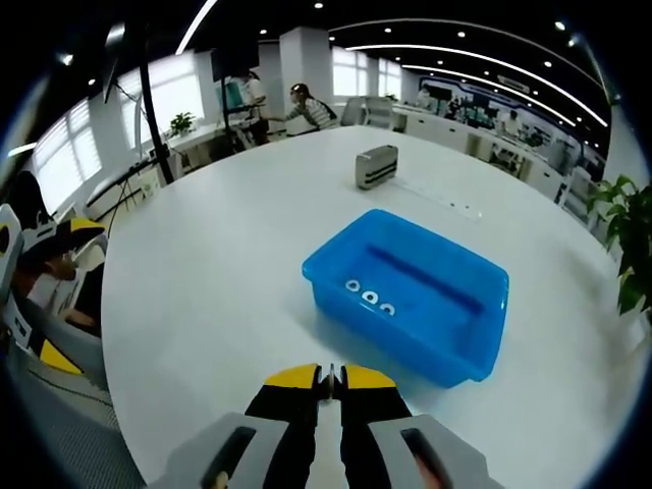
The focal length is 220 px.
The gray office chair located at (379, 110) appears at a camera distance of 87.4 in.
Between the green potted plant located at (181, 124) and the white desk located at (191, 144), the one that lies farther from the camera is the green potted plant.
